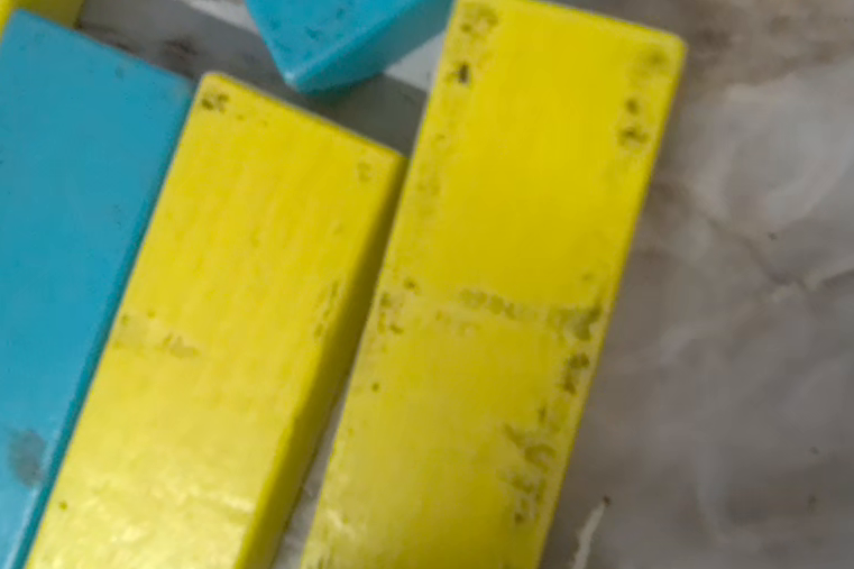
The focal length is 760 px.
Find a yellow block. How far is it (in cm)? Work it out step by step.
Position in the image: (487, 343)
Edges: (359, 350), (581, 413)
Size in the image = sqrt((581 - 359)**2 + (413 - 350)**2) = 231 px
True size ~ 2.9 cm
Distance = focal length * true size / size in the image = 760 * 2.9 / 231 = 9.5 cm
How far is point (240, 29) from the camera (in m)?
0.115
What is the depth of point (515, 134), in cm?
9.5
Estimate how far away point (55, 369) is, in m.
0.104
